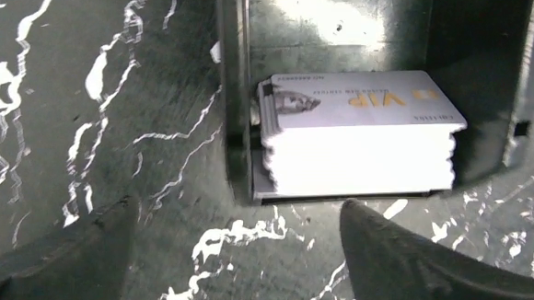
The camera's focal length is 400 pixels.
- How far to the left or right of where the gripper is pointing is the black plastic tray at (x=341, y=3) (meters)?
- 0.054 m right
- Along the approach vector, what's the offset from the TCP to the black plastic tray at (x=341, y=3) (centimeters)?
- 11.5 cm
